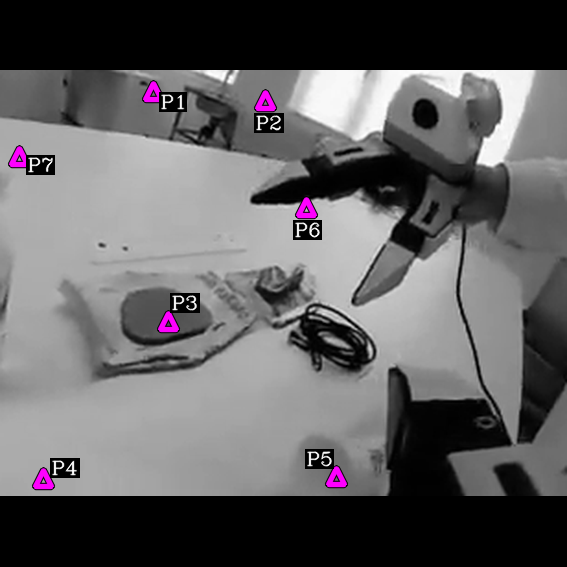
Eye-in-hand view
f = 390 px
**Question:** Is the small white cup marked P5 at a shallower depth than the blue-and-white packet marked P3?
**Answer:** Yes

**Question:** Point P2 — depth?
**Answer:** 3006 millimeters

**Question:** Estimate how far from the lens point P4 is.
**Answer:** 202 millimeters

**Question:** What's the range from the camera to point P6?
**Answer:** 1106 millimeters

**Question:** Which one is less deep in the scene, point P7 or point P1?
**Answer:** Point P7

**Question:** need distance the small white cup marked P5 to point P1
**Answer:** 3582 millimeters

